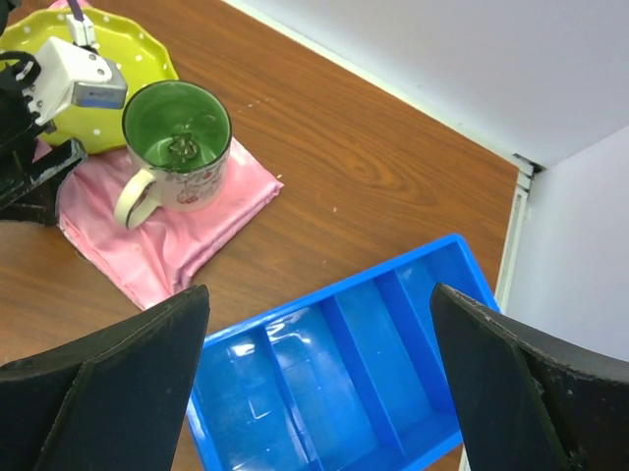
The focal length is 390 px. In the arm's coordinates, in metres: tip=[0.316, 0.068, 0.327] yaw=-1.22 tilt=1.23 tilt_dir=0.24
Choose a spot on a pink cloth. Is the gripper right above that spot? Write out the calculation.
Pink cloth: at (151, 260)
Spot straight below the gripper: (241, 346)
Gap right in the image ≈ -0.105 m
Gap up in the image ≈ 0.089 m
Image right, in the arm's axes = (cos(yaw), sin(yaw)) = (cos(-1.22), sin(-1.22)) = (0.344, -0.939)
Image up, in the arm's axes = (-sin(yaw), cos(yaw)) = (0.939, 0.344)
Move = gap right · image right + gap up · image up = -0.105 · (0.344, -0.939) + 0.089 · (0.939, 0.344) = (0.047, 0.129) m
Goal = tip + move = (0.316, 0.068) + (0.047, 0.129) = (0.363, 0.197) m
Distance to move = √(0.047² + 0.129²) = 0.137 m
Lined up (within 0.02 m)? 0.137 ≥ 0.02, so no
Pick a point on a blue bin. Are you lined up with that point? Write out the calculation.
Blue bin: at (328, 382)
Spot straight below the gripper: (241, 346)
Gap right in the image ≈ 0.102 m
Gap up in the image ≈ -0.038 m
Image right, in the arm's axes = (cos(yaw), sin(yaw)) = (cos(-1.22), sin(-1.22)) = (0.344, -0.939)
Image up, in the arm's axes = (-sin(yaw), cos(yaw)) = (0.939, 0.344)
Move = gap right · image right + gap up · image up = 0.102 · (0.344, -0.939) + (-0.038) · (0.939, 0.344) = (-0.001, -0.109) m
Goal = tip + move = (0.316, 0.068) + (-0.001, -0.109) = (0.315, -0.041) m
Distance to move = √((-0.001)² + (-0.109)²) = 0.109 m
Lined up (within 0.02 m)? 0.109 ≥ 0.02, so no
